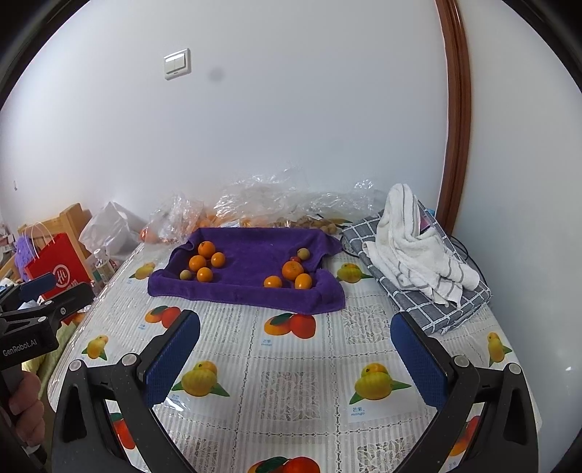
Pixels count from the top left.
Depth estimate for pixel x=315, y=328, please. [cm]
It's 34.1 cm away.
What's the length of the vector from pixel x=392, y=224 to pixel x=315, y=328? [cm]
25.0 cm or so.
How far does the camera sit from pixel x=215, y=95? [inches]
Approximately 18.7 in.
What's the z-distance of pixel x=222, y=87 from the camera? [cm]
The depth is 46.3 cm.
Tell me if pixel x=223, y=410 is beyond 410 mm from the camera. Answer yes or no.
no
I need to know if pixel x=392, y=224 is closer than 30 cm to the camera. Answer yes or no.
no
